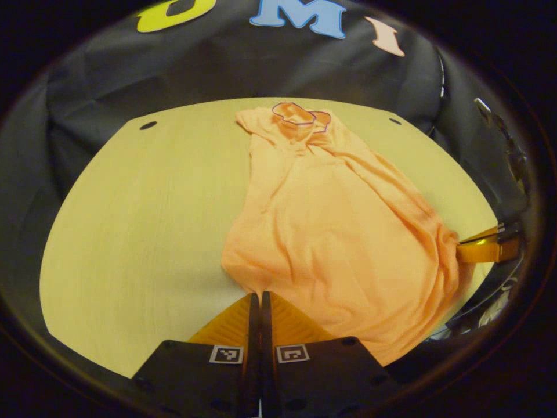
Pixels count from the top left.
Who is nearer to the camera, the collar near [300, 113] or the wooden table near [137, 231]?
the wooden table
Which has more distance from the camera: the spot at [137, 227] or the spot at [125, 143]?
the spot at [125, 143]
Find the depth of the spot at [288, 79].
20.8in
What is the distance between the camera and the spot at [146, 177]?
9.6in
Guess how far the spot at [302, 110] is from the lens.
13.9in
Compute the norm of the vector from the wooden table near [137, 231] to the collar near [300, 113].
15.4in
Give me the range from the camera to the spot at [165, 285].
5.6in
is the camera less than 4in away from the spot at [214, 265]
no
